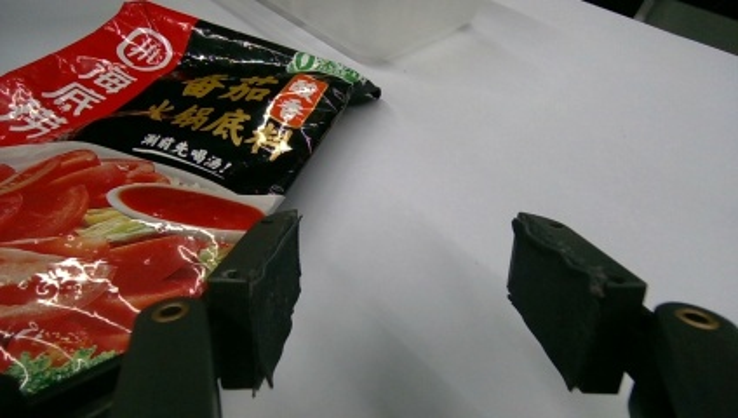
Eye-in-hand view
Q: what is distance of the spot at 256,249 to the camera
Measure in centimeters.
A: 7.8
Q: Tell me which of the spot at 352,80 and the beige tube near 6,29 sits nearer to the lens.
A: Beige tube not found.
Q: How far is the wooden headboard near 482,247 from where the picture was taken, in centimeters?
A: Not found.
